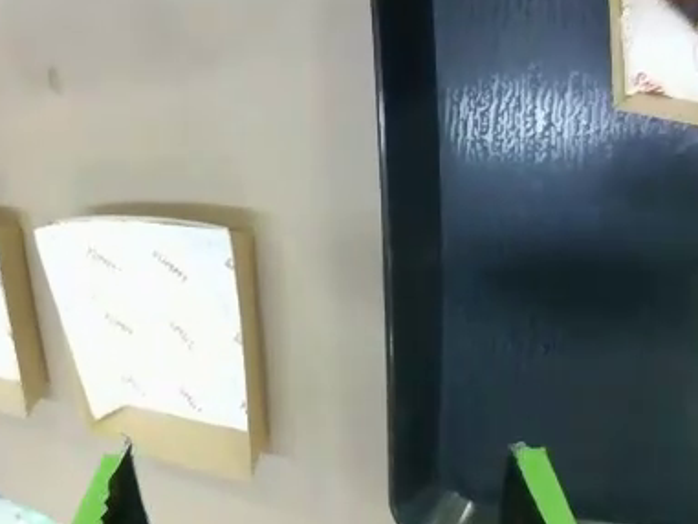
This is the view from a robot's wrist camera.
- At what distance from the camera does pixel (510, 517) appear? Use millimeters.
- Measured from the camera, pixel (510, 517) is 126 millimetres away.
- What's the distance from my viewpoint to pixel (358, 383)? Use millimeters.
- From the viewpoint of this photo, pixel (358, 383) is 337 millimetres away.
- depth of pixel (614, 277)
Use millimeters.
- The distance from the camera to pixel (614, 277) is 269 millimetres.
- Along the camera's optical axis, how much farther is pixel (90, 167) than pixel (495, 246)? Use millimeters.
- How much farther pixel (90, 167) is than pixel (495, 246) from the camera: 83 millimetres.
- Give the 3D distance separating pixel (642, 41) and pixel (358, 383). Use millimeters.
- The vector from pixel (642, 41) to pixel (358, 383) has a length of 213 millimetres.
